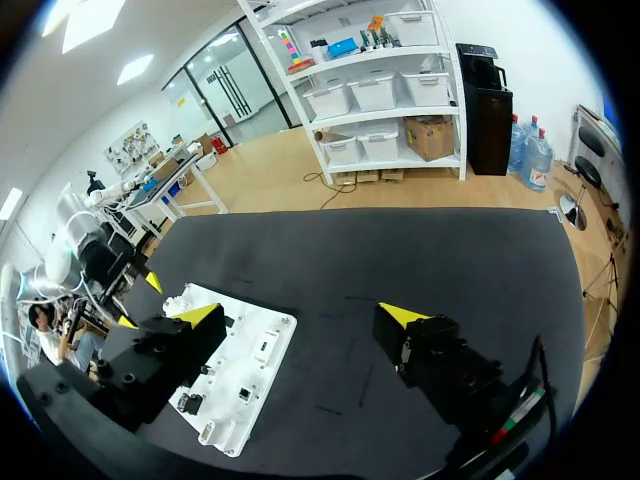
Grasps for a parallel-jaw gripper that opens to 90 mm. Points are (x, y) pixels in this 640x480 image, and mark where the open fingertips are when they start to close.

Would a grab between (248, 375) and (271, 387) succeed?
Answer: No

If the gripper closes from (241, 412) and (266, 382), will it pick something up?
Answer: Yes

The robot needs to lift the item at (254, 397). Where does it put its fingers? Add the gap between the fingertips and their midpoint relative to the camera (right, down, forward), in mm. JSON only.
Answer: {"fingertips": [[241, 407], [260, 382]], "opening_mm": 51, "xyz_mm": [-78, 218, 216]}

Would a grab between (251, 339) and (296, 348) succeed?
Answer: Yes

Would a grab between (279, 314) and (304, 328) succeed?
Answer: No

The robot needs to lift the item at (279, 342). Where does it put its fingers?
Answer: [[255, 373], [284, 322]]

